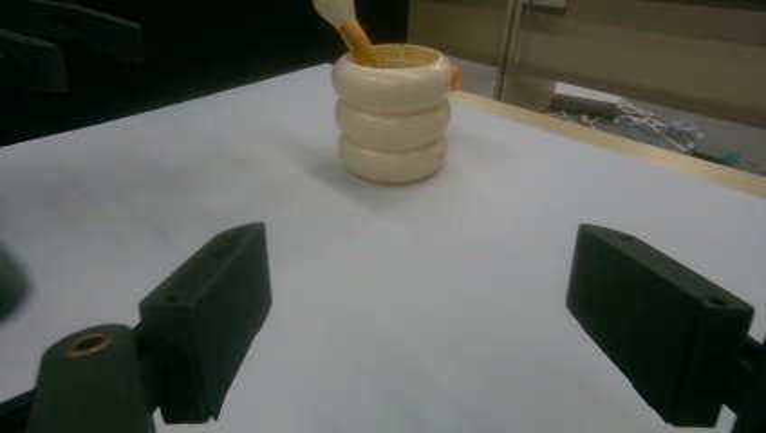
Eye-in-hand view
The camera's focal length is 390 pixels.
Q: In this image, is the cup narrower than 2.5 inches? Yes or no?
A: no
